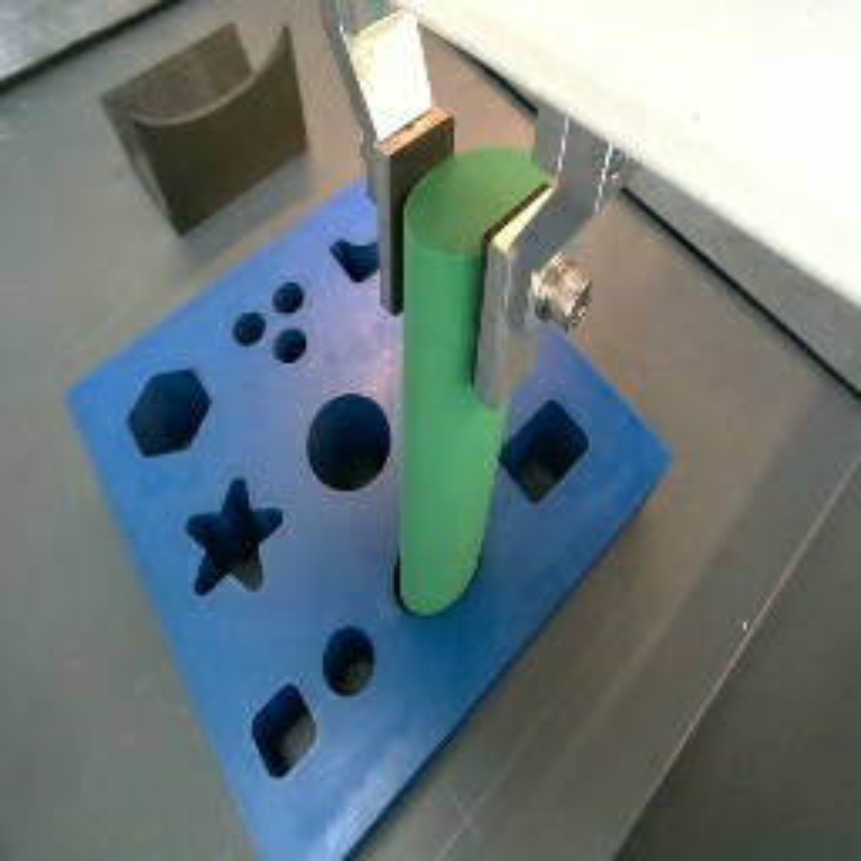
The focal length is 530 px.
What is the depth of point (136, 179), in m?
0.42
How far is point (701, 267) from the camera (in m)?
0.38
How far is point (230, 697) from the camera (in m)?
0.22
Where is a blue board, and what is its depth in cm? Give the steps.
Position in the image: (247, 448)
Endpoints: (125, 350), (501, 671)
Size in pixels = sqrt((501 - 125)^2 + (671 - 350)^2) = 494 px
Physical size ≈ 23.8 cm
Distance = focal length * physical size / size in pixels = 530 * 23.8 / 494 = 25.5 cm
